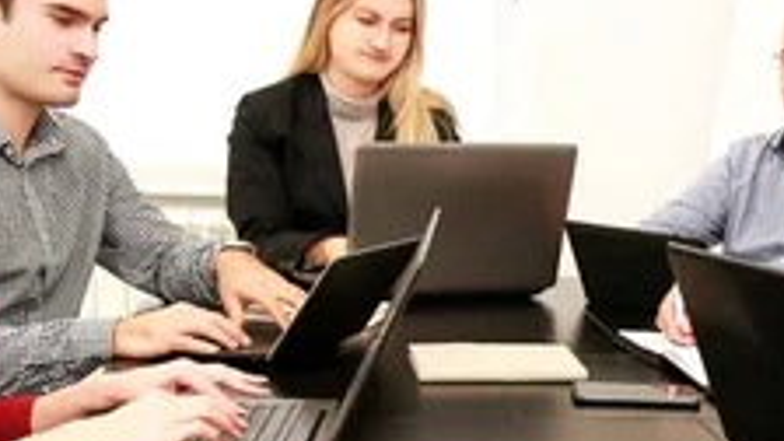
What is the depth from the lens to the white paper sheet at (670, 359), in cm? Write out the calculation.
Edge pixels: (619, 331), (709, 385)
Physical span across the line of sight ≈ 14.4 cm
Span in the image = √((709 - 619)² + (385 - 331)²) = 105 px
Focal length ≈ 1440 px
Distance from the camera = focal length · physical span / span in the image = 1440 · 14.4 / 105 = 197.5 cm
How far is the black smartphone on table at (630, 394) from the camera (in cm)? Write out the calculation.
Edge pixels: (573, 393), (702, 397)
Physical span across the line of sight ≈ 15.6 cm
Span in the image = √((702 - 573)² + (397 - 393)²) = 129 px
Distance from the camera = focal length · physical span / span in the image = 1440 · 15.6 / 129 = 174.1 cm
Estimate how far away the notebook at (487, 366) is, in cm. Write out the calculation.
Edge pixels: (410, 364), (583, 364)
Physical span across the line of sight ≈ 22.6 cm
Span in the image = 583 - 410 = 173 px
Distance from the camera = focal length · physical span / span in the image = 1440 · 22.6 / 173 = 188.1 cm
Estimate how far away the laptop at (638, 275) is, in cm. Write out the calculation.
Edge pixels: (567, 242), (694, 242)
Physical span across the line of sight ≈ 20.1 cm
Span in the image = 694 - 567 = 127 px
Distance from the camera = focal length · physical span / span in the image = 1440 · 20.1 / 127 = 227.9 cm
